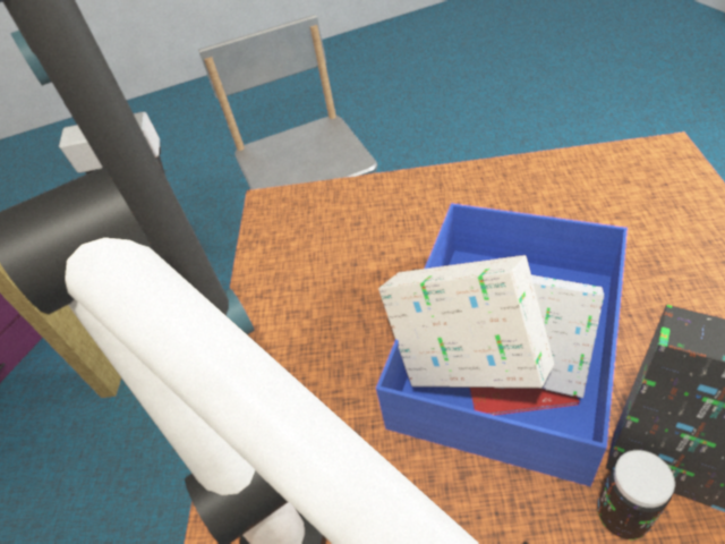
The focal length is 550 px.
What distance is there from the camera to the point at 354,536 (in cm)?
35.6

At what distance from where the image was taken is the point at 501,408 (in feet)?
2.690

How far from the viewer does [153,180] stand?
0.603 meters

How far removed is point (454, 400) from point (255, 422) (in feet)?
1.754

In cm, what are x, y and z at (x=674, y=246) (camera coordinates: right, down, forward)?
(58.5, -4.8, 100.1)

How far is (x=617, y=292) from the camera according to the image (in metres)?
0.802

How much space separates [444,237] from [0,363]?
1.882m

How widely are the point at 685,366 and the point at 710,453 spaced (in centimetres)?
16.0

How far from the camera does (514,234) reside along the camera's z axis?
0.983 meters

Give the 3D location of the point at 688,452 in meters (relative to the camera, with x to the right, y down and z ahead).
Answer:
(0.387, 0.215, 0.635)

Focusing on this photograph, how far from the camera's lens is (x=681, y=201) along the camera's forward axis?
42.47 inches

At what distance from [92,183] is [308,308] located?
631mm

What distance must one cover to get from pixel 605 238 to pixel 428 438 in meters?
0.450

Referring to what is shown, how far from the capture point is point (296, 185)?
1297mm

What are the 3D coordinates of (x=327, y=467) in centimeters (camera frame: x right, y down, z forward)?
(-2.3, 13.0, 36.4)

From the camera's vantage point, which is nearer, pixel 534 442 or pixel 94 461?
pixel 534 442

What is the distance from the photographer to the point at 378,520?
35.4 cm

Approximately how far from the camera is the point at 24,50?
722 millimetres

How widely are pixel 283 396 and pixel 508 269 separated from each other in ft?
1.275
